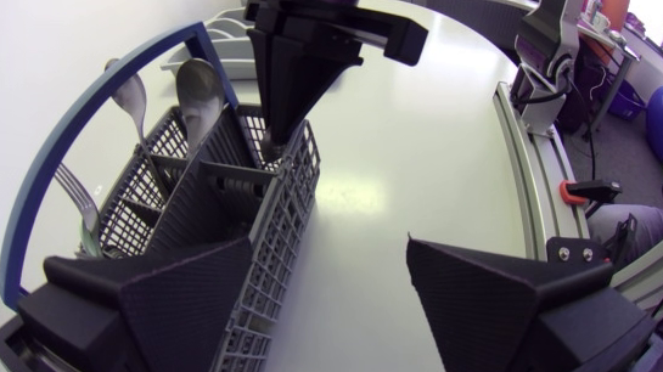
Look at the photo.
Operator: I need to know: is the point at <344, 175> nearer the camera than the point at <232, 207> is?
Robot: No
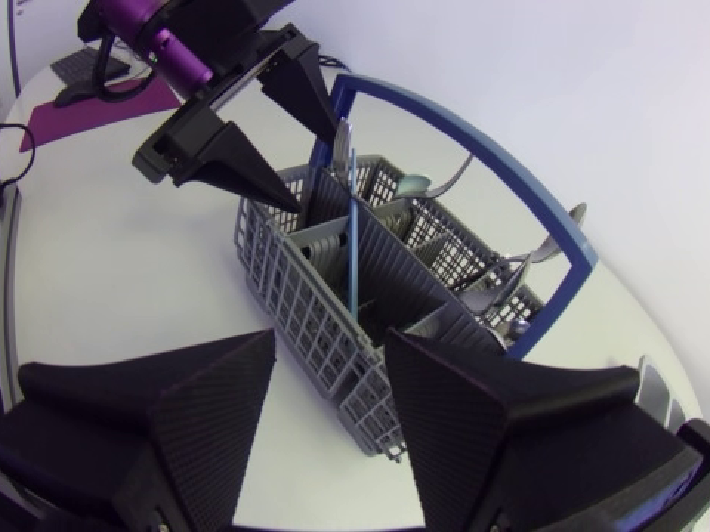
Operator: I need to know: is the point at <141, 68> nearer the camera than the basket @ <320, 302> is?
Robot: No
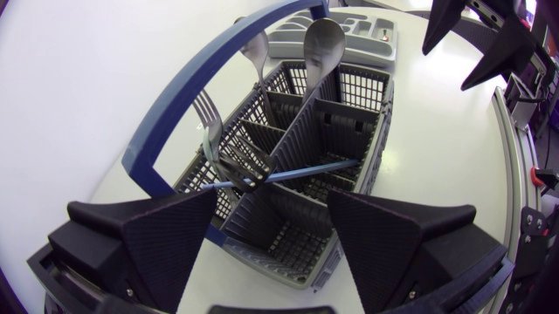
Operator: I need to know: is the point at <293, 28> nearer the camera than the spoon @ <322, 44> is?
Robot: No
